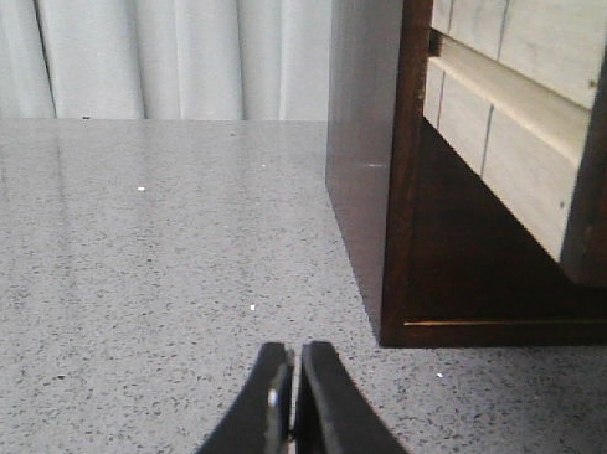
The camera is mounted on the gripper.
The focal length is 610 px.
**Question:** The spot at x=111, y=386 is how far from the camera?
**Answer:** ~0.273 meters.

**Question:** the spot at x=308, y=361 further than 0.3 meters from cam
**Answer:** No.

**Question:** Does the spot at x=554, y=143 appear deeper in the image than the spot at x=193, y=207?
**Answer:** No.

